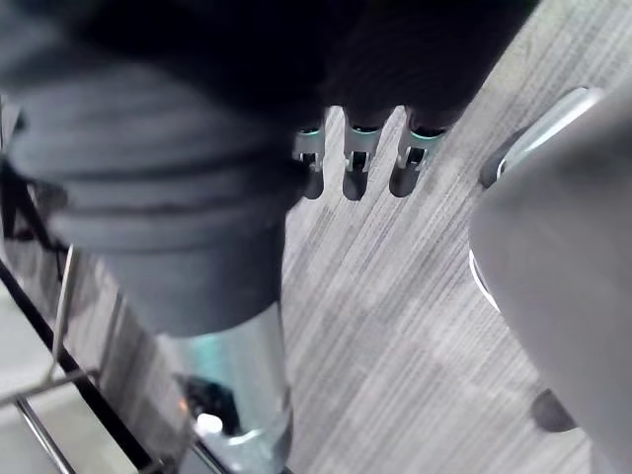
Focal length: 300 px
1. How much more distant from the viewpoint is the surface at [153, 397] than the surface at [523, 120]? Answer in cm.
38.9 cm
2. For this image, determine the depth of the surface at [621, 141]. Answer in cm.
13.4 cm
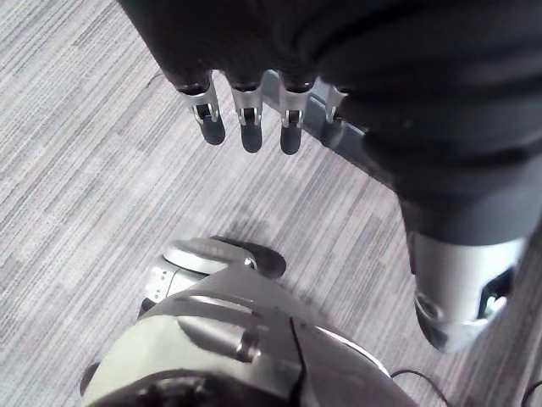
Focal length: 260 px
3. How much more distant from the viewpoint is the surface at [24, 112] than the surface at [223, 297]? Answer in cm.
37.5 cm
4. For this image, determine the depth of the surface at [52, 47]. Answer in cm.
56.7 cm
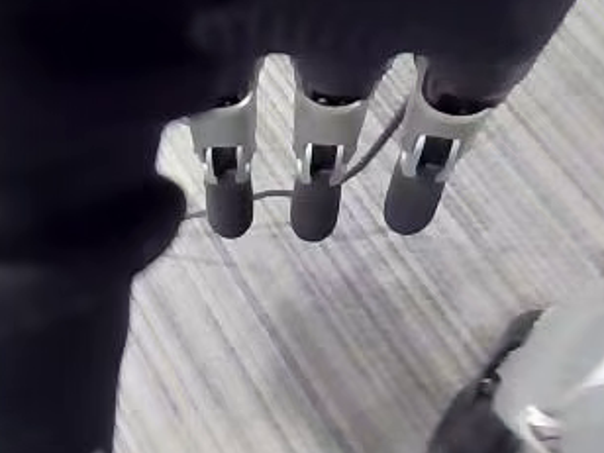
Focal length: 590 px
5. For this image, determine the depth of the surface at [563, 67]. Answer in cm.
61.9 cm
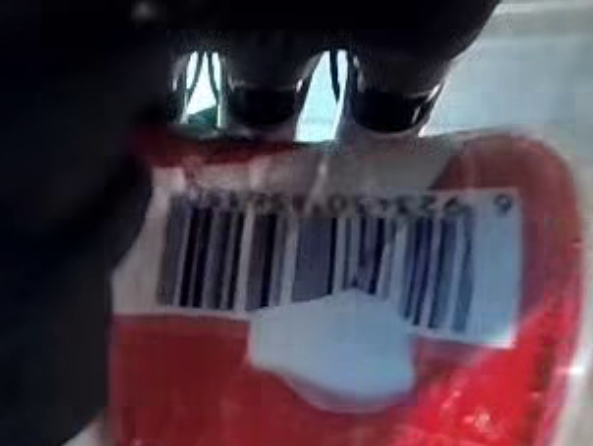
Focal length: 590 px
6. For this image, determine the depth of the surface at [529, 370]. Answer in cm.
11.2 cm
